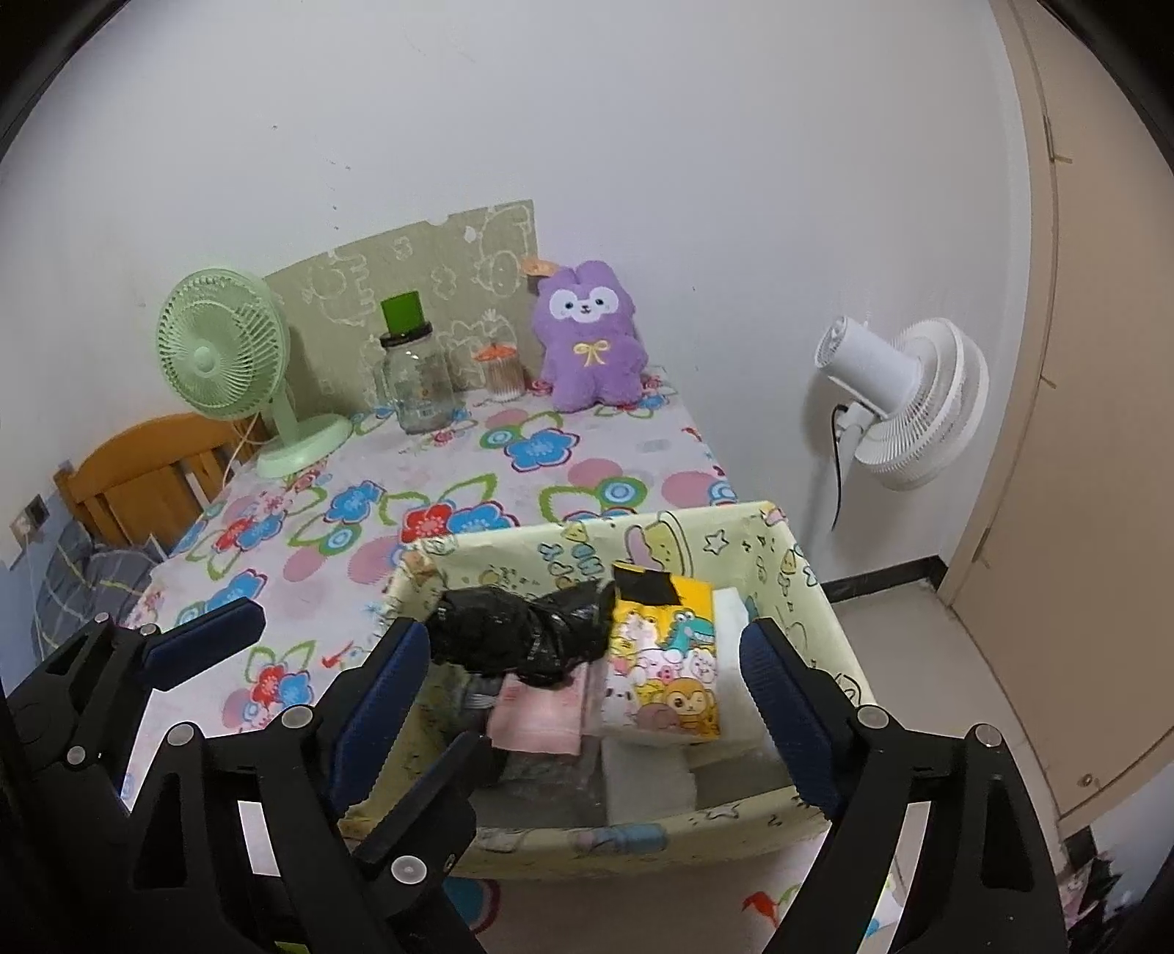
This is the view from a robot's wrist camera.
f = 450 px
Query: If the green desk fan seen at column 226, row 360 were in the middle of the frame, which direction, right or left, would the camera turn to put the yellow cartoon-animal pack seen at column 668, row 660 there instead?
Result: right
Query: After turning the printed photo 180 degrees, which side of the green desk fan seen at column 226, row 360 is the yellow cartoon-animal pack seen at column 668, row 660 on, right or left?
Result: left
